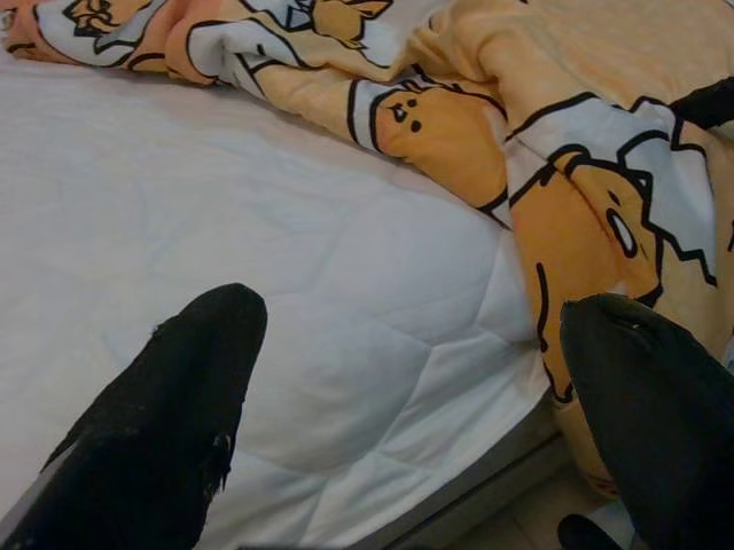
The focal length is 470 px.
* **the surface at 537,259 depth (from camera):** 324 mm
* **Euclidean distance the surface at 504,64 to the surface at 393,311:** 199 mm
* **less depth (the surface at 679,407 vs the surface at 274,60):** The surface at 679,407
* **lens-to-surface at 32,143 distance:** 463 mm
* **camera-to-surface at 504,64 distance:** 346 mm
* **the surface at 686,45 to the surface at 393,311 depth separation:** 126 mm
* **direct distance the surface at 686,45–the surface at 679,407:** 509 mm
